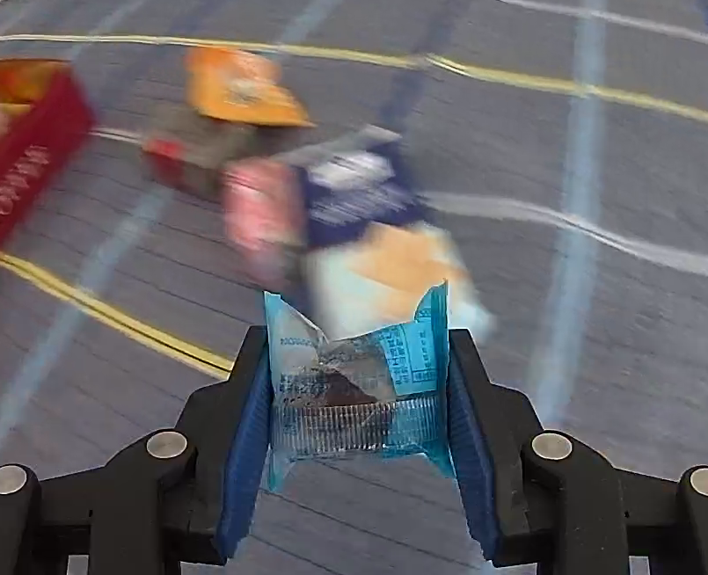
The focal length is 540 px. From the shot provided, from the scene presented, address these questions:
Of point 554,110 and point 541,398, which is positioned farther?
point 554,110

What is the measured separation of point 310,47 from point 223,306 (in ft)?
0.685

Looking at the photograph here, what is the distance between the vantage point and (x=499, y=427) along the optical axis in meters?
0.086

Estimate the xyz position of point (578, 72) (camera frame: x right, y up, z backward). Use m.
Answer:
(0.139, 0.128, -0.293)

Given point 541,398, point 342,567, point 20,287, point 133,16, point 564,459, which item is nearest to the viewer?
point 564,459

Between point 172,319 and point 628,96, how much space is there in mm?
275

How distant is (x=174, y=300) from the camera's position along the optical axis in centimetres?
23.2

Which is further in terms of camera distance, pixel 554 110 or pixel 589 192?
pixel 554 110

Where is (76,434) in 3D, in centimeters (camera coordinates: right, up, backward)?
(-11.3, -6.5, -19.8)

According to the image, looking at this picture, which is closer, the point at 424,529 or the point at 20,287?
the point at 424,529

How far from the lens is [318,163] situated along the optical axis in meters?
0.247

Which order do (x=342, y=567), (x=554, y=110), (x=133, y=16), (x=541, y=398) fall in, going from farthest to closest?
1. (x=133, y=16)
2. (x=554, y=110)
3. (x=541, y=398)
4. (x=342, y=567)

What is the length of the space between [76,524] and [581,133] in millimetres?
278

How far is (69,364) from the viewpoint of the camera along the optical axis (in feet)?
0.714

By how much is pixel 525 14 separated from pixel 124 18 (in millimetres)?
359

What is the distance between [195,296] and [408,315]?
0.318ft

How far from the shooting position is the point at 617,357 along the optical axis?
7.43 inches

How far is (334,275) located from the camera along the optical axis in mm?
210

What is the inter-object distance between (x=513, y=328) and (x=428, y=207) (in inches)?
2.85

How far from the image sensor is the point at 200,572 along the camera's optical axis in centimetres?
16.3

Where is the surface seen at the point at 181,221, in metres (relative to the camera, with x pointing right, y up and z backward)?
(-0.087, 0.031, -0.260)

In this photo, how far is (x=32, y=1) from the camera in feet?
1.735

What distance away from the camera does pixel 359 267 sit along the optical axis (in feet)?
0.692
